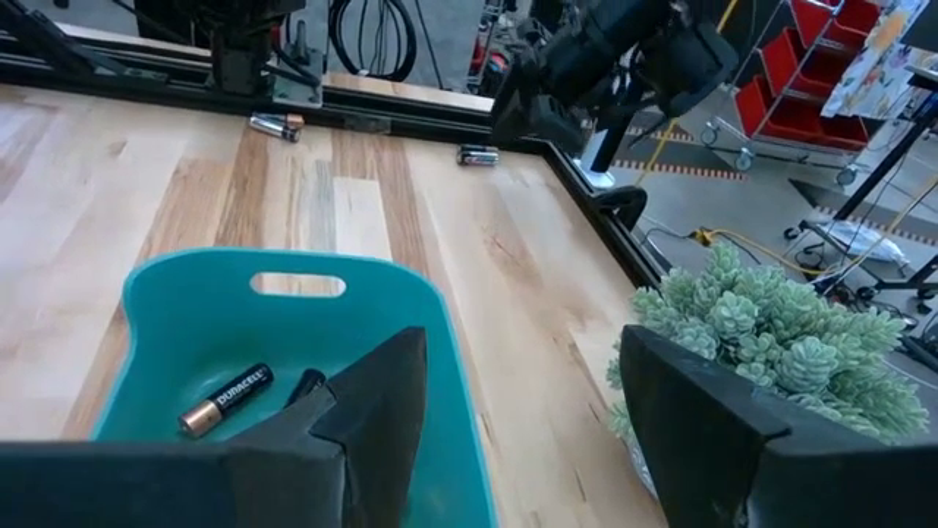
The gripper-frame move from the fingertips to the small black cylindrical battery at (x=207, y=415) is fourteen centimetres left, ten centimetres down and ten centimetres forward.
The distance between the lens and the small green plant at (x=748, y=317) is twenty-two centimetres.
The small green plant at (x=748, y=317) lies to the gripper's right.
